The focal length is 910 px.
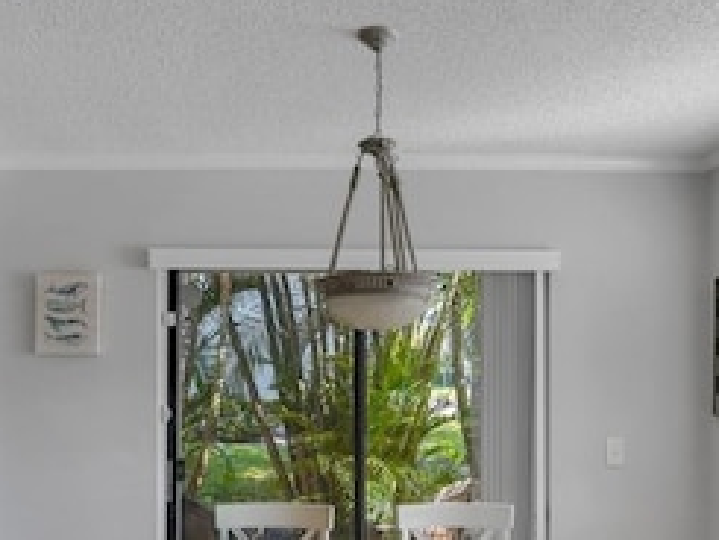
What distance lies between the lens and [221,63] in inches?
113

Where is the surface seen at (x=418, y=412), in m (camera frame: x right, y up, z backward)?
(0.27, -0.66, -4.14)

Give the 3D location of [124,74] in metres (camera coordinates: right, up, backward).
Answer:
(-0.76, 0.62, -2.97)

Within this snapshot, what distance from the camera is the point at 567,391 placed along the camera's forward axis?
403cm

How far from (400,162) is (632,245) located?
109 centimetres

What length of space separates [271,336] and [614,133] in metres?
1.70

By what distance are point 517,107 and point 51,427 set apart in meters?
2.37

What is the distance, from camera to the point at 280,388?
13.6 ft

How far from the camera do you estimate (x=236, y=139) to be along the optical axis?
149 inches

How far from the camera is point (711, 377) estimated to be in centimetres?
402

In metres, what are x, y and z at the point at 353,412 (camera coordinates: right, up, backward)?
(-0.03, -0.66, -4.11)

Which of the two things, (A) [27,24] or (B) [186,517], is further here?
(B) [186,517]

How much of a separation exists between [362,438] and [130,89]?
6.06 feet

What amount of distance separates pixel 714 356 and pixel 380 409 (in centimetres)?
148

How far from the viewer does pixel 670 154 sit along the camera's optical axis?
4.07 m

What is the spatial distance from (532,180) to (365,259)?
32.3 inches

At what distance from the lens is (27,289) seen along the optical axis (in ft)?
13.0

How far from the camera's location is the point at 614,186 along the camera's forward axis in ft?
13.6

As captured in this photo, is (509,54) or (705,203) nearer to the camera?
(509,54)

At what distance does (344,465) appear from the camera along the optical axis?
4085 mm

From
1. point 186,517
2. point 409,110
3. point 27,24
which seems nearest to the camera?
point 27,24

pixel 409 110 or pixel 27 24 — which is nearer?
pixel 27 24

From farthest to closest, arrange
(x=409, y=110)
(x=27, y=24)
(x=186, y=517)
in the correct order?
(x=186, y=517) > (x=409, y=110) > (x=27, y=24)
